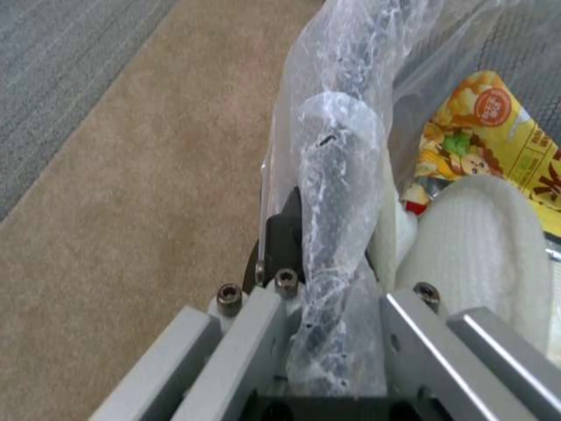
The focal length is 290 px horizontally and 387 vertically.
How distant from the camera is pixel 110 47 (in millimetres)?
638

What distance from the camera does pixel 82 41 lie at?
63.5 cm

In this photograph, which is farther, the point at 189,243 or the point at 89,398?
the point at 189,243

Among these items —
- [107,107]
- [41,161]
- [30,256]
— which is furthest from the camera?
[107,107]

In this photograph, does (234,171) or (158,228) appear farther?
(234,171)

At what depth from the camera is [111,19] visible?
68.2 cm

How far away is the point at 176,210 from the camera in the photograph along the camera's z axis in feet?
1.552

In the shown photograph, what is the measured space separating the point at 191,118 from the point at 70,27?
1.203 feet

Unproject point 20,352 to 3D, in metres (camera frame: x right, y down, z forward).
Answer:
(-0.327, 0.133, 0.358)

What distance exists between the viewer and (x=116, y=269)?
1.372ft

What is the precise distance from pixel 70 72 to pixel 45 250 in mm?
324

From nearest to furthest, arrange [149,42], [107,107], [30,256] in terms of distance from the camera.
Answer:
1. [30,256]
2. [107,107]
3. [149,42]

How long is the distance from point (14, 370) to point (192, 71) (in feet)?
1.610

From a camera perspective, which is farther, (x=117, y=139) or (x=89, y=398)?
(x=117, y=139)

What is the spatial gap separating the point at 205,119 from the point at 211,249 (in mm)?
222

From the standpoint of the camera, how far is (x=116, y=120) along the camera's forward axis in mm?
542

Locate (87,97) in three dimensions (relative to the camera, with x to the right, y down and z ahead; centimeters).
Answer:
(-38.0, -17.0, 56.1)

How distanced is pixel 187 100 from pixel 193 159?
0.124 m

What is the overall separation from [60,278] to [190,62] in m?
0.419

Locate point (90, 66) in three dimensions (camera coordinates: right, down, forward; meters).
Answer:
(-0.400, -0.233, 0.601)

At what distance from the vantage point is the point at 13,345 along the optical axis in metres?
0.361

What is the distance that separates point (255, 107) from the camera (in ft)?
1.975

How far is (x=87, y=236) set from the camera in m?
0.434
